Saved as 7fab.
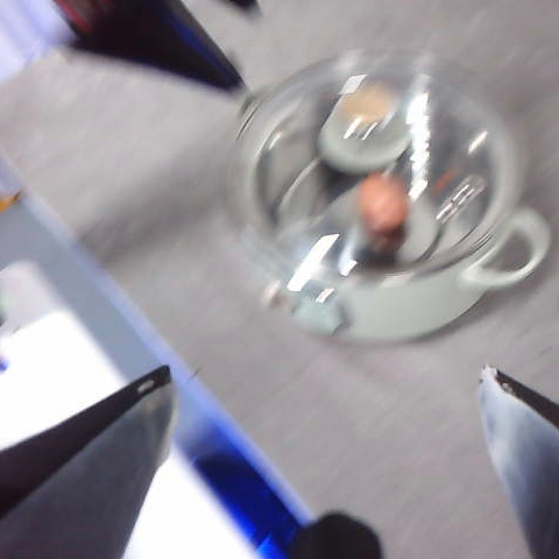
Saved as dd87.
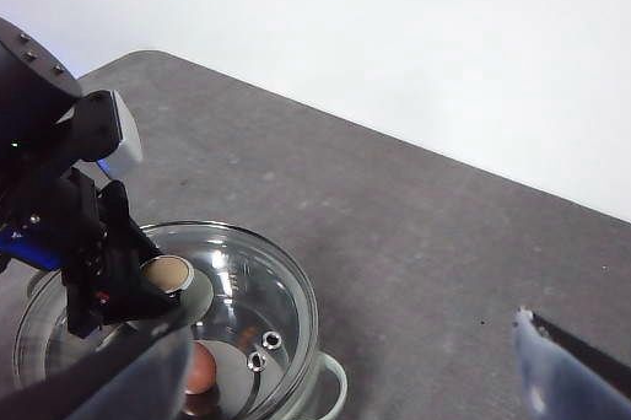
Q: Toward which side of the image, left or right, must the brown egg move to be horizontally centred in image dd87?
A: right
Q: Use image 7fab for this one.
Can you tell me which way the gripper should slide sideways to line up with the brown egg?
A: right
